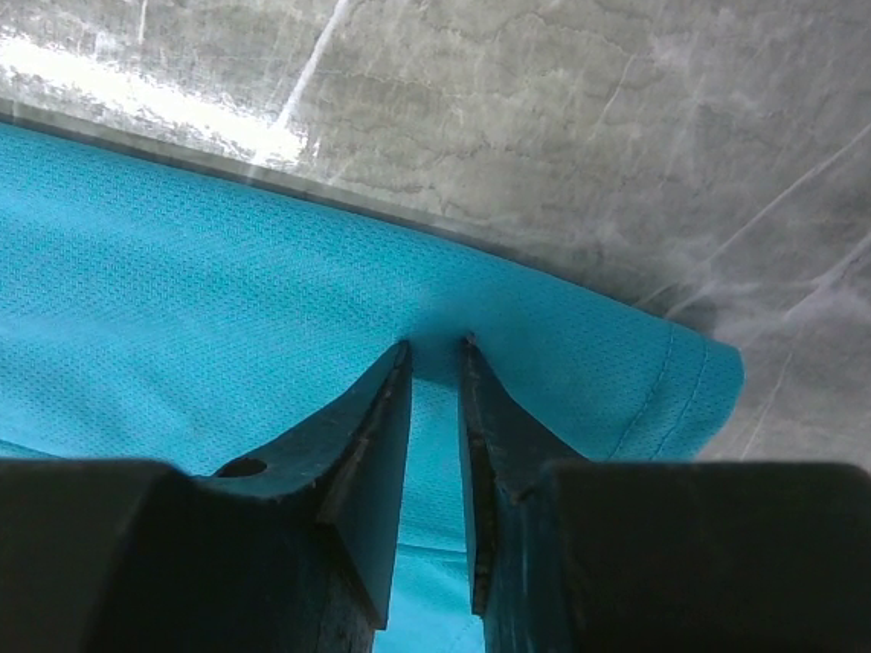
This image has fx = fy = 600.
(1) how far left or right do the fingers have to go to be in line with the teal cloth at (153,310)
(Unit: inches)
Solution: 2.7 inches left
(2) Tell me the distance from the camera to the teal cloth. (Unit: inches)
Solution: 5.7 inches
